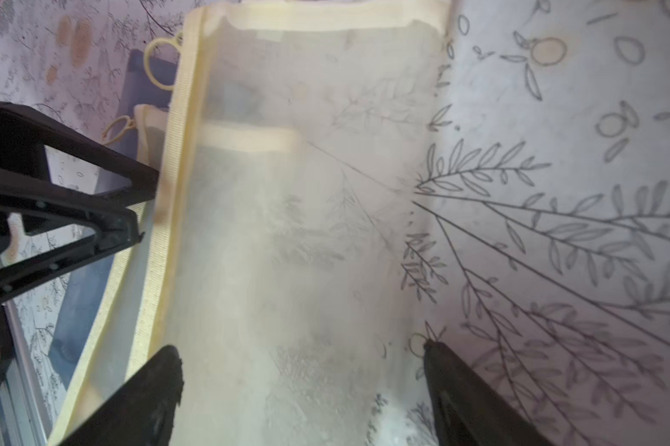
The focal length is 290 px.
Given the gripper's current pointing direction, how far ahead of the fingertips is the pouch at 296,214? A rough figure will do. About 5 centimeters, forward only.
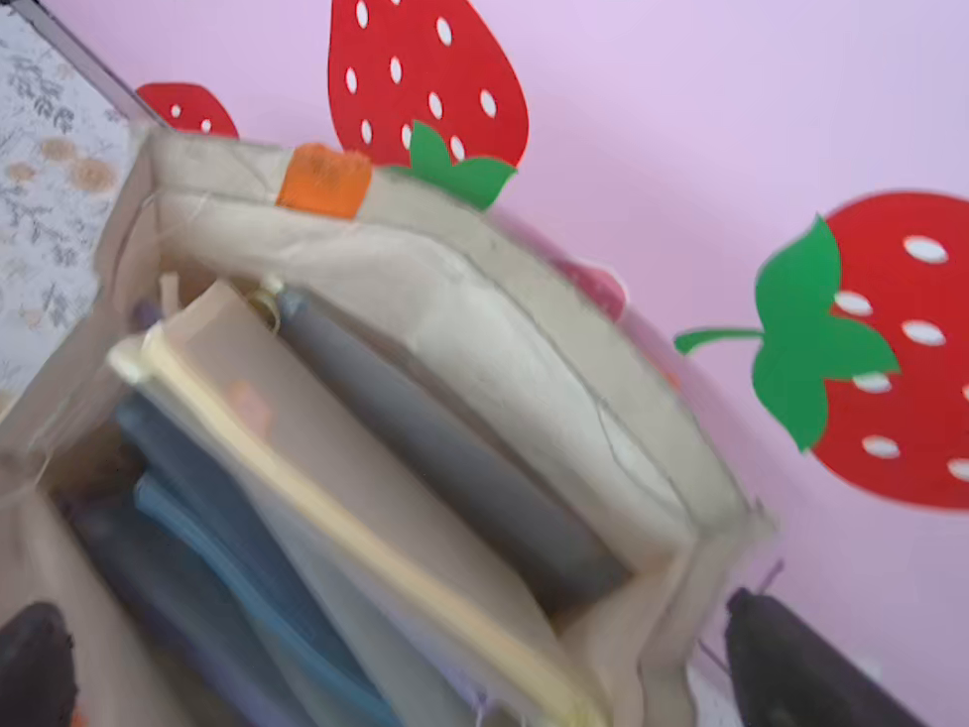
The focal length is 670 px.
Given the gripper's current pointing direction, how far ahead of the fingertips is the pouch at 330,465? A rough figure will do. About 15 centimeters, forward only.
